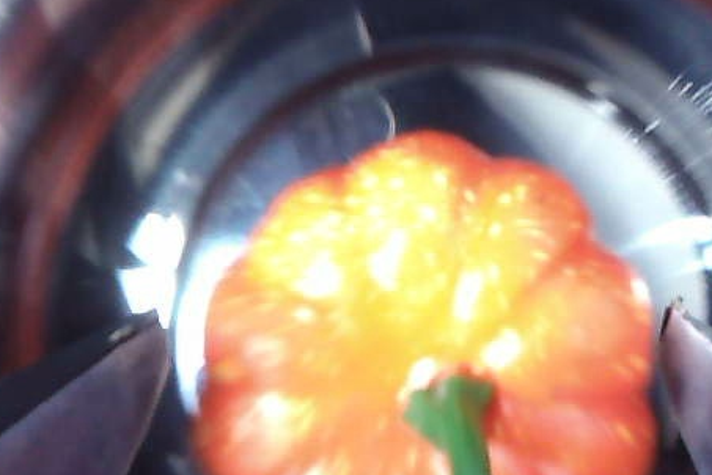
hand-cam up/down offset from the tool axis to the orange pumpkin at pixel 371,283 (centimeters; count down as positive): -2.0
the orange pumpkin at pixel 371,283 horizontal offset from tool tip (centimeters; positive means left): 0.7
